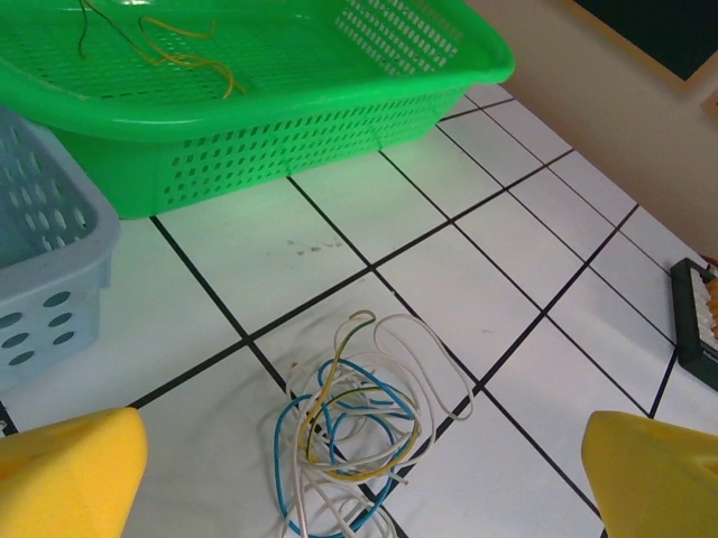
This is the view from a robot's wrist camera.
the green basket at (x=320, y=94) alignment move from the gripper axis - 2.0 centimeters to the left; 5.4 centimeters up
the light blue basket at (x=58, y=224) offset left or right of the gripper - 11.8 centimeters to the left
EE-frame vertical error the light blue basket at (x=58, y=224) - 1.3 centimeters up
